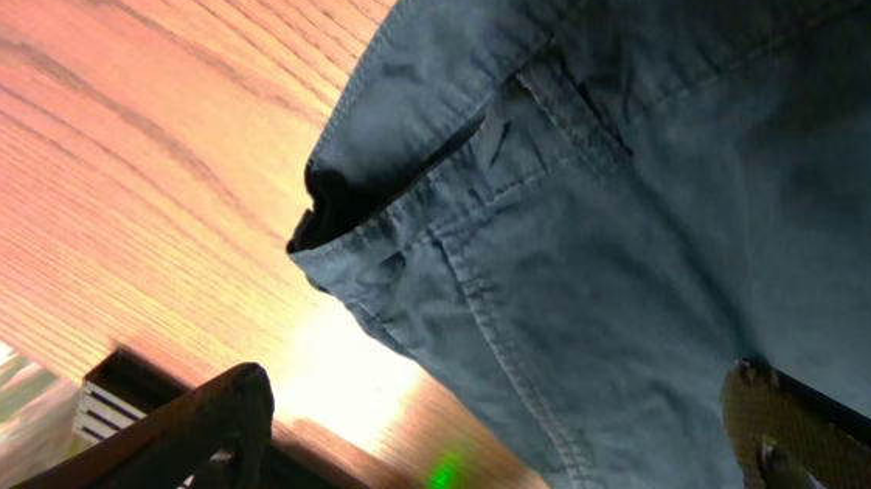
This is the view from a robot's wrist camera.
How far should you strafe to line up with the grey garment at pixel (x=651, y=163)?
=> 49 millimeters to the right
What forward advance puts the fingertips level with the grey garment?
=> 78 millimeters
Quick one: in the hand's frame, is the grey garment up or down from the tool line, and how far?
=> 16 millimeters up
